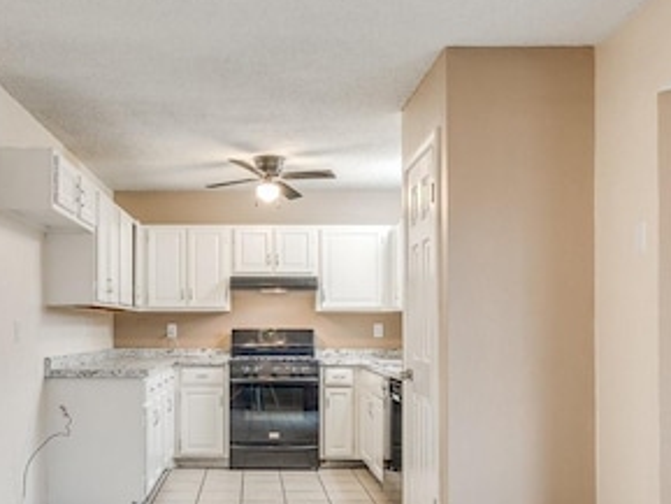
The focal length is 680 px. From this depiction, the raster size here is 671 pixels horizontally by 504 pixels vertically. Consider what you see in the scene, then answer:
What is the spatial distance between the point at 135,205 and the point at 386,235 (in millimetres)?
2365

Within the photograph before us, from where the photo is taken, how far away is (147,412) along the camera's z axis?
430cm

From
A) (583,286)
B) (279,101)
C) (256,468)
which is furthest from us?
(256,468)

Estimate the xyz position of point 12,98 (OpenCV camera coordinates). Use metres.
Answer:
(-1.80, -0.84, 3.68)

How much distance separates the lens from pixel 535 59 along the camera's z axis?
3.34 m

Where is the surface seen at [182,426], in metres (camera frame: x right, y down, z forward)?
(-1.32, 1.49, 5.56)

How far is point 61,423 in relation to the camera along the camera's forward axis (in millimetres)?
4064

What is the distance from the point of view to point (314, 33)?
304cm

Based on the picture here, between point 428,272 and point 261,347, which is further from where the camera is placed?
point 261,347

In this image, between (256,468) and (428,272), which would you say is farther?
(256,468)

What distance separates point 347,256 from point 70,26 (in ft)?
12.2

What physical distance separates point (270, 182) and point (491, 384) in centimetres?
254

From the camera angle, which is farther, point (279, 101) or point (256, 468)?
point (256, 468)

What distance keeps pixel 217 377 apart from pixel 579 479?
3271 mm

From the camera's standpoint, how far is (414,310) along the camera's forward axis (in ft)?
12.6

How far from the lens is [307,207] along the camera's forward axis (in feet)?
21.2

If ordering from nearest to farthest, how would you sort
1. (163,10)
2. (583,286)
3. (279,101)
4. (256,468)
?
(163,10), (583,286), (279,101), (256,468)

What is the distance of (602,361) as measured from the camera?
3.15 meters

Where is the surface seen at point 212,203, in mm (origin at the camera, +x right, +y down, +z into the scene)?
(-1197, -446, 6431)

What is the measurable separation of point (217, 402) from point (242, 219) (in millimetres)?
1786

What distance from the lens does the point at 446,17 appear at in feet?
9.70

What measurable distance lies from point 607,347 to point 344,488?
2.55m

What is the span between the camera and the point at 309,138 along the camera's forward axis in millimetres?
4694
